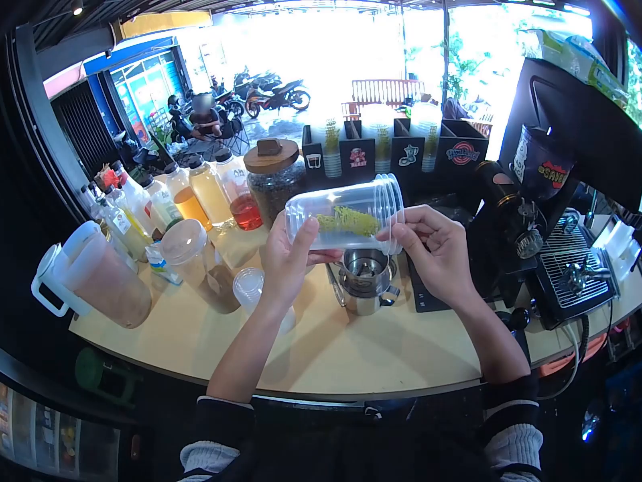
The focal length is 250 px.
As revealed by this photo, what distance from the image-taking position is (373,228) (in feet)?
0.806

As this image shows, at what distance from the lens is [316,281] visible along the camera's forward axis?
1.747 ft

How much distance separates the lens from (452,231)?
20.9 cm

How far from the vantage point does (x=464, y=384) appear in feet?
1.150

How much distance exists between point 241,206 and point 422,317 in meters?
0.529

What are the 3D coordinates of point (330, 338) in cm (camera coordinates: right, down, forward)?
(1.8, 18.3, 43.8)

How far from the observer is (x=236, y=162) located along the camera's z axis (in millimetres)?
552

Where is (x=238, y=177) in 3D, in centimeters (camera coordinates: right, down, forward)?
(-22.2, -17.3, 62.5)

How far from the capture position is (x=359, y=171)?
19.37 inches

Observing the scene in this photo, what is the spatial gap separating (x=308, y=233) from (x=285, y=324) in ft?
0.940

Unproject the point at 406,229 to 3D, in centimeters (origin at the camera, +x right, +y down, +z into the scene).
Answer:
(8.2, -1.1, 22.8)

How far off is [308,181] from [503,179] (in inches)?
16.44

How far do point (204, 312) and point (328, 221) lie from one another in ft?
1.381

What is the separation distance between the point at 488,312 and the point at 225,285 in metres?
0.455

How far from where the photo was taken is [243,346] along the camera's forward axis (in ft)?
0.885

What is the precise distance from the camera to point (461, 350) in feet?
1.265

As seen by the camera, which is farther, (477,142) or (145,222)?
(145,222)

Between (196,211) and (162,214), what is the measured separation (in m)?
0.114

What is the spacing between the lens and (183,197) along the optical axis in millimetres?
598
